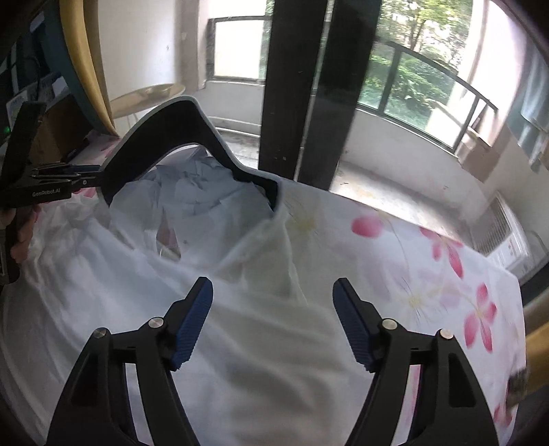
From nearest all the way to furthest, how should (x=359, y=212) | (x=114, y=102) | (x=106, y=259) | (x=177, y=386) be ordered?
1. (x=177, y=386)
2. (x=106, y=259)
3. (x=359, y=212)
4. (x=114, y=102)

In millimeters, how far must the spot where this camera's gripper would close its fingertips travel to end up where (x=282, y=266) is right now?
53

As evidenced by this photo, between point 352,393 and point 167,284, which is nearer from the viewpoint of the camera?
point 352,393

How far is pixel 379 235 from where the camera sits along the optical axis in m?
0.233

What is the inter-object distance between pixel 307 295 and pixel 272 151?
0.734 ft

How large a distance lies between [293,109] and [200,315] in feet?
0.876

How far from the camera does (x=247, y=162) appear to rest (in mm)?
1502

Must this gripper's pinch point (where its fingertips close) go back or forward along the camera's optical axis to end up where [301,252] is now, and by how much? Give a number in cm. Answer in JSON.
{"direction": "forward", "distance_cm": 8.1}

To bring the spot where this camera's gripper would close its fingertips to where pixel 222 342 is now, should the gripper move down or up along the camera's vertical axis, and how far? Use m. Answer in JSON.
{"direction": "down", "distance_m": 0.050}

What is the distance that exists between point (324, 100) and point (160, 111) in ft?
0.681

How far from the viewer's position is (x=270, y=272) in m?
0.177

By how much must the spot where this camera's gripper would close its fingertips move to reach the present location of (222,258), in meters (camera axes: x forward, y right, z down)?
(0.052, -0.046, -0.010)

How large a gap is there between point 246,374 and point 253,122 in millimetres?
1827

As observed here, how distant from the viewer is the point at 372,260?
20.9 cm

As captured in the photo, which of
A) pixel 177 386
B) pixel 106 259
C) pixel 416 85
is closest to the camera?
pixel 177 386

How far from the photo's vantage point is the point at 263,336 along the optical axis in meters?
0.147

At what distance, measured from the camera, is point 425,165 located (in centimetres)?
134.8

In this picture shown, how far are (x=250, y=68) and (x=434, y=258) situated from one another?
72.60 inches

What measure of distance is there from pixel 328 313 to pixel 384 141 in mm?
1626

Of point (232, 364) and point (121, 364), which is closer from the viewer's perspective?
point (121, 364)

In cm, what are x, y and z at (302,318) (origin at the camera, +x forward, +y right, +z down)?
(15.8, 2.3, 7.2)

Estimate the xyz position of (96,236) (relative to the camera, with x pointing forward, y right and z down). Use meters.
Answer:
(0.184, -0.206, 0.010)

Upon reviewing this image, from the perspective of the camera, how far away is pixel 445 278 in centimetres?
19.5

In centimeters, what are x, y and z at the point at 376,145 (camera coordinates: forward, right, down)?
(141.1, 80.5, -63.9)

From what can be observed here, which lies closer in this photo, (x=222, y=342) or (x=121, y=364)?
(x=121, y=364)

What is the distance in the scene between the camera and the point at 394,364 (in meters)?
0.050

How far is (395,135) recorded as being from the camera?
1.294 m
